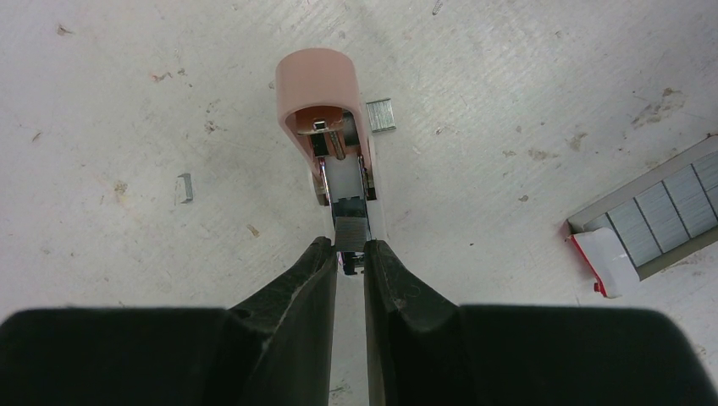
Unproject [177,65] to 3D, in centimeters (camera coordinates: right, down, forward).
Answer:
(-7.7, -5.9, 15.6)

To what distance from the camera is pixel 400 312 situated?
0.240 feet

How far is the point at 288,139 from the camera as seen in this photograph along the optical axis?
0.536 feet

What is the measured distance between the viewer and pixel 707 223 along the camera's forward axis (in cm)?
16.1

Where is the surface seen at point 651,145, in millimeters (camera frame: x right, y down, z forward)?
(129, -25, 158)

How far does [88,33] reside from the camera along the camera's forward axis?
0.505ft

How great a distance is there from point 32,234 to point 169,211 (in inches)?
2.91

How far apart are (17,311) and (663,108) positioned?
33.4cm

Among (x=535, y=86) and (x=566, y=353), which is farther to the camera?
(x=535, y=86)

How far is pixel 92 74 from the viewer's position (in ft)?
0.520

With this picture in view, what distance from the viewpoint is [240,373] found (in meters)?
0.040

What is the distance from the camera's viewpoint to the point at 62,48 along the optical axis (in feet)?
0.512

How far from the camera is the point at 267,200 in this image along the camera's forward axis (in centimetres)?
17.2

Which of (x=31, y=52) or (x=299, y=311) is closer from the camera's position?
(x=299, y=311)

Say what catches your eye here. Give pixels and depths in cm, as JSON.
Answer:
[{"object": "single staple", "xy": [185, 188], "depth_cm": 17.2}, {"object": "pink stapler", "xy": [317, 80], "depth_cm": 8.7}]

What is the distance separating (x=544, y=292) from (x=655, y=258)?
50mm

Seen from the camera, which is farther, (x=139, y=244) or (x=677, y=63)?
(x=139, y=244)

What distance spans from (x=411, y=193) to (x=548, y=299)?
0.291 ft
